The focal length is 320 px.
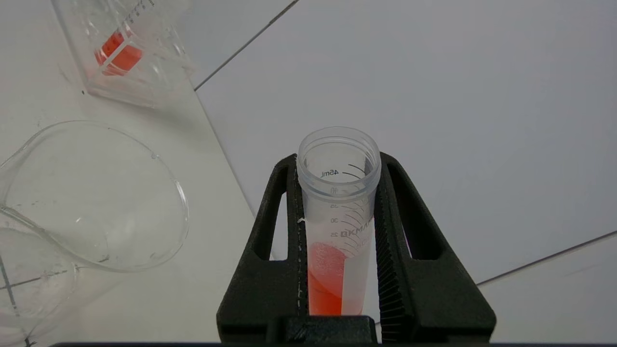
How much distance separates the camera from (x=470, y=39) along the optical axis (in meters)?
0.32

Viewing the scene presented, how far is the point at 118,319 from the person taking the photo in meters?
0.21

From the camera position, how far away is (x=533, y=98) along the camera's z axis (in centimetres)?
30.2

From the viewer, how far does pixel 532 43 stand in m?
0.30

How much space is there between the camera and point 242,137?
434 millimetres

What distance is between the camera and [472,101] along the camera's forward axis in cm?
32.2

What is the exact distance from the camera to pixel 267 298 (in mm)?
74

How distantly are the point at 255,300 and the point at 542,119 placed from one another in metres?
0.34

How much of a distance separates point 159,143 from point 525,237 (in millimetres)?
392

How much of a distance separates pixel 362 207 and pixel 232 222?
0.29 m

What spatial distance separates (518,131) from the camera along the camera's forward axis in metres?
0.31

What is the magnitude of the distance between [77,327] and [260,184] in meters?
0.26

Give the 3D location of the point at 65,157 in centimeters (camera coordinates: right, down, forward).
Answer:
(-12.8, -1.0, 16.2)

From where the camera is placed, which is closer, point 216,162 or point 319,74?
point 319,74

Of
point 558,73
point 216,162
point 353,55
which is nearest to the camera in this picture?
point 558,73

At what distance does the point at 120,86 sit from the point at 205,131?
0.429ft

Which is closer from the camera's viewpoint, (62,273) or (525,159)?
(62,273)

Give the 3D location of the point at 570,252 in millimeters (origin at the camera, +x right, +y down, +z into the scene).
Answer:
(247, 71, 295)

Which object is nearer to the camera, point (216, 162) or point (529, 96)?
point (529, 96)

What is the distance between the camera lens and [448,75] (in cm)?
33.1

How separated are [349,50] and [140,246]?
30.1 centimetres

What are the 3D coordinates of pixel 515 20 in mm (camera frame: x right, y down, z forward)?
(201, -155, 306)

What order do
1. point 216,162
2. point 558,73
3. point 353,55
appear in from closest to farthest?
point 558,73 → point 353,55 → point 216,162
